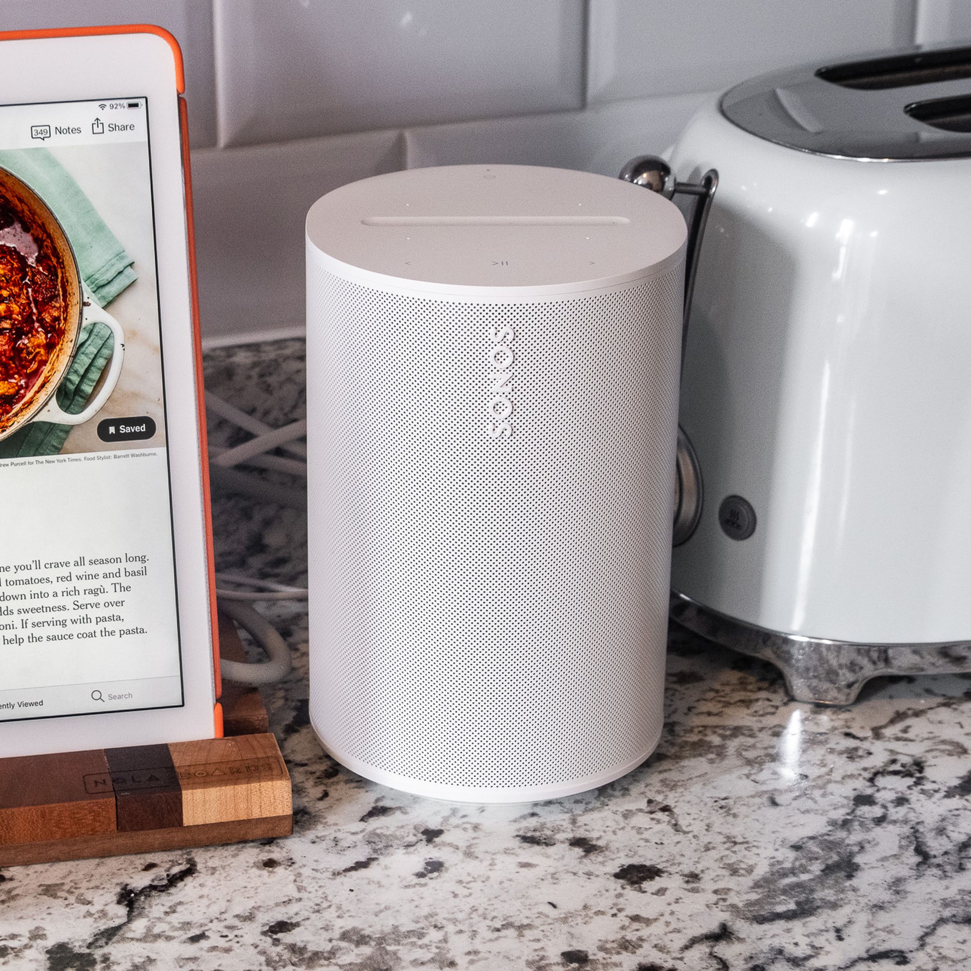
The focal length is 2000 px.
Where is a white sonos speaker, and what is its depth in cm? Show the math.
Pixel: (491, 476)
Edges: (486, 801), (496, 165)
Size in pixels = sqrt((496 - 486)^2 + (801 - 165)^2) = 636 px
Physical size: about 20.4 cm
Depth = focal length * physical size / size in pixels = 2000 * 20.4 / 636 = 64.2 cm
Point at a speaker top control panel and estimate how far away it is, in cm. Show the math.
Pixel: (496, 229)
Edges: (307, 226), (685, 232)
Size in pixels = sqrt((685 - 307)^2 + (232 - 226)^2) = 378 px
Physical size: about 12.2 cm
Depth = focal length * physical size / size in pixels = 2000 * 12.2 / 378 = 64.6 cm
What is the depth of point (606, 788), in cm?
69.4
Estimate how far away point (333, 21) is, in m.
0.774
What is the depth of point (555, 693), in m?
0.652
